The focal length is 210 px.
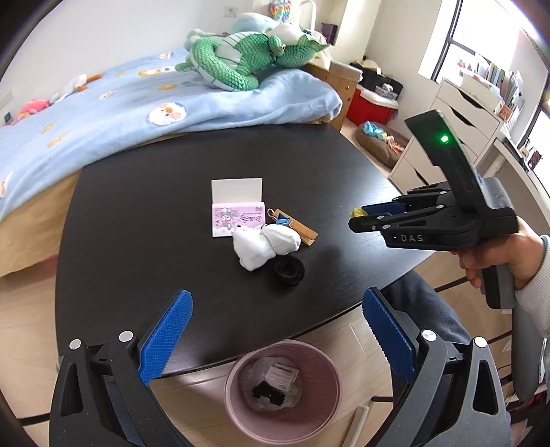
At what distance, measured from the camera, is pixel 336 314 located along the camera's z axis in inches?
8.29

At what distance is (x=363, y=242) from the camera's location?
27.3 cm

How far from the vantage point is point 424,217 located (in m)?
0.144

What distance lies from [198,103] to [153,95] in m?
0.245

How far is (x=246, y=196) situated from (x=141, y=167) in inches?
8.14

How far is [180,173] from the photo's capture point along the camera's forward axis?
0.297 m

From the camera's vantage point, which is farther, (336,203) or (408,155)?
(408,155)

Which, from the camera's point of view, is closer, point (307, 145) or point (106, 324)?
point (106, 324)

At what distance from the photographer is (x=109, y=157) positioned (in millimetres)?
303

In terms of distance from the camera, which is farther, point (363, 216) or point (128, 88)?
point (128, 88)

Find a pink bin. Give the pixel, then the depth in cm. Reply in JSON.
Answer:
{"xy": [240, 412], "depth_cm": 28.9}

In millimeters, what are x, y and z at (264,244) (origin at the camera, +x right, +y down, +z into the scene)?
(-13, 11, 212)

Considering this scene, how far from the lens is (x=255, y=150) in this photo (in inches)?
14.05

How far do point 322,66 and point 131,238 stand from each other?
0.630 metres

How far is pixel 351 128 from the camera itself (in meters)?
1.357

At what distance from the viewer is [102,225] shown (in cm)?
22.1

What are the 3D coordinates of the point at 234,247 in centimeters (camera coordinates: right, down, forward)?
(-4.4, 1.5, 21.4)

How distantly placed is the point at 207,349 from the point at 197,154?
30.1 centimetres
